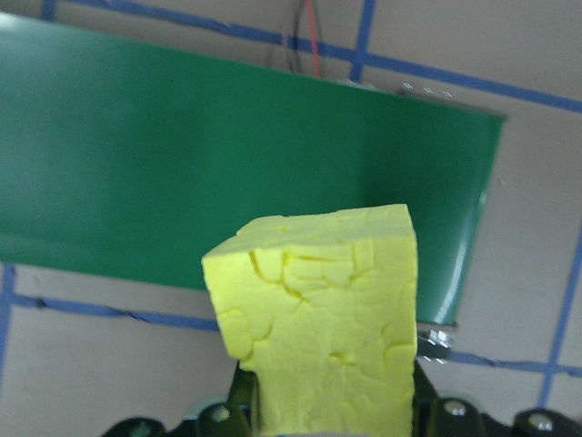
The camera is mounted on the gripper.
the surface at (8, 354) camera depth:
33.5 cm
excess range of the surface at (9, 340) relative to the surface at (467, 164):
6.0 cm
the yellow block seen at (317, 309)/the surface at (419, 45) closer to camera:
The yellow block seen at (317, 309)
greater camera distance (the surface at (334, 47), the surface at (173, 86)):
The surface at (334, 47)
the surface at (347, 281) z distance from camera:
11.6 cm
range the yellow block seen at (317, 309) to the surface at (419, 45):
28.6 cm
the surface at (347, 281) to the surface at (173, 86) dist:
19.2 cm
